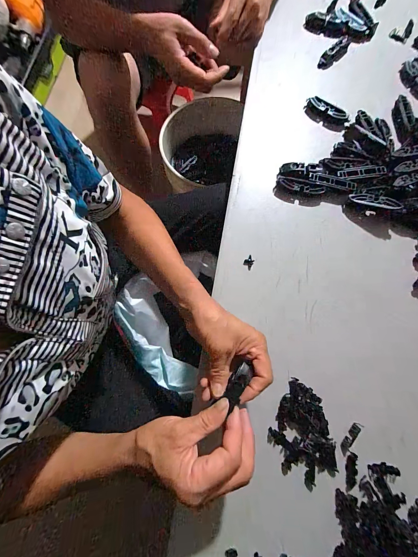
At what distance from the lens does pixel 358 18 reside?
0.476 metres

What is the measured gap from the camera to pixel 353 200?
382 millimetres

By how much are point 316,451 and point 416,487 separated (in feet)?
0.415

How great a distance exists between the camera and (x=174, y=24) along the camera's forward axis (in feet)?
1.192

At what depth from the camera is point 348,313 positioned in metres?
0.359

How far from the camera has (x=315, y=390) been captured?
1.078 ft

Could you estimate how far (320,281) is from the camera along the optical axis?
0.366 m

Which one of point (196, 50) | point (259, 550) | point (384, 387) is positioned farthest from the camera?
point (196, 50)

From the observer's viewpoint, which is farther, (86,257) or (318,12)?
(318,12)

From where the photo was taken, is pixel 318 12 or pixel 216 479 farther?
pixel 318 12

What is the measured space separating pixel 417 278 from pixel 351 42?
0.478 m

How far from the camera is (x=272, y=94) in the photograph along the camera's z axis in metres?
0.446

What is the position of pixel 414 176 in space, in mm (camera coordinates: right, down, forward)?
(315, -156, 367)

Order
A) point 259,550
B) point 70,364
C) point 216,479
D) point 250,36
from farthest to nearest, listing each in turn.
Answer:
point 250,36 → point 259,550 → point 70,364 → point 216,479

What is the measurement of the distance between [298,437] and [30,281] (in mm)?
343

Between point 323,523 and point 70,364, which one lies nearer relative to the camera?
point 70,364

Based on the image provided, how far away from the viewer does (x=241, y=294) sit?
0.367 metres

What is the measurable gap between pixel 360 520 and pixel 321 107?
1.969 feet

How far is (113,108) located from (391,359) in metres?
0.781

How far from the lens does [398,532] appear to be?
28.7 centimetres

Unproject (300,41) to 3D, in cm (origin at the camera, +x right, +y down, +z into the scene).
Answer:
(18.0, -46.7, 47.0)

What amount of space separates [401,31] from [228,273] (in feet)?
2.040

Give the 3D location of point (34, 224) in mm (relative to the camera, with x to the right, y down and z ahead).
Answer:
(-129, -41, 184)
